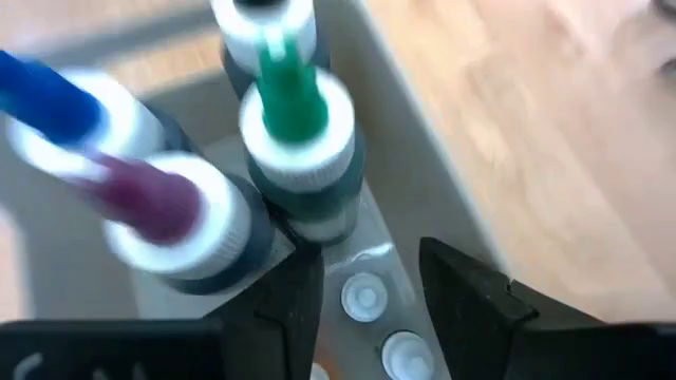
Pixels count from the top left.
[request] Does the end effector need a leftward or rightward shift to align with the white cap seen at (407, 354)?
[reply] Right
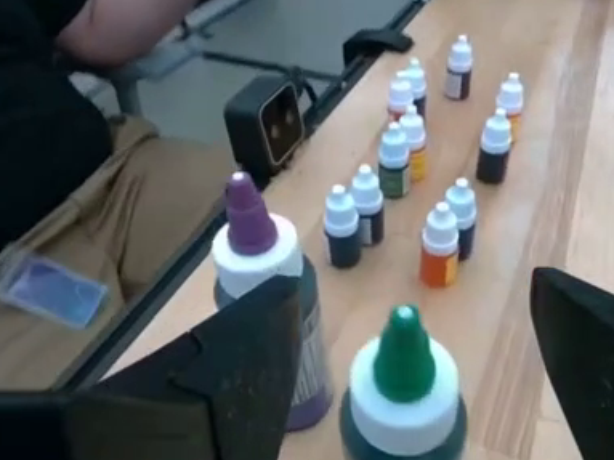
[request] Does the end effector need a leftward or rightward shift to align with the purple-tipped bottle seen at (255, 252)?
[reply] Left
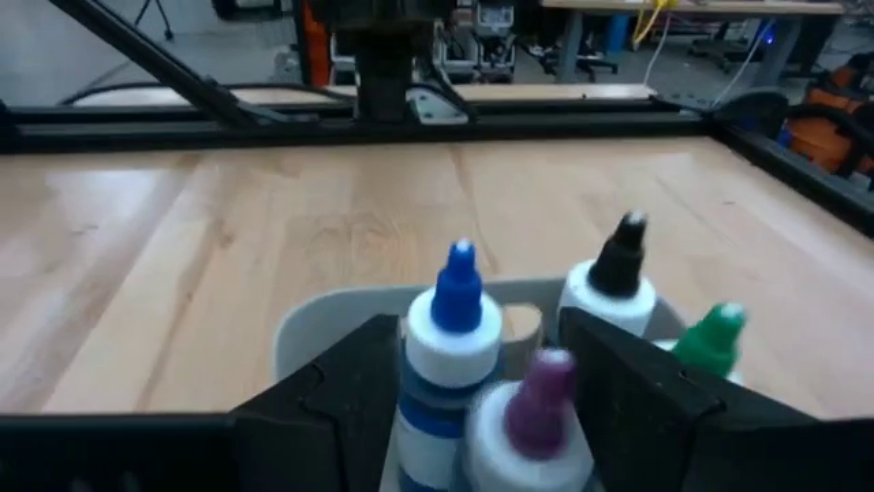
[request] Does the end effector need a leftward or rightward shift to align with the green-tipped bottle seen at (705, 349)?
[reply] Right
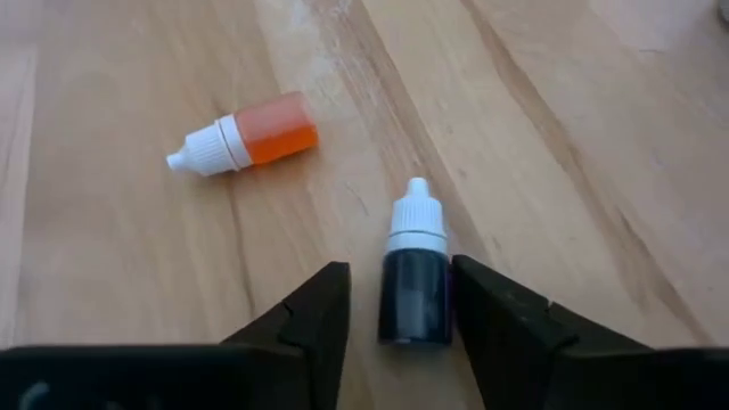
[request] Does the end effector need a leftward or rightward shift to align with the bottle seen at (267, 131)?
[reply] Left
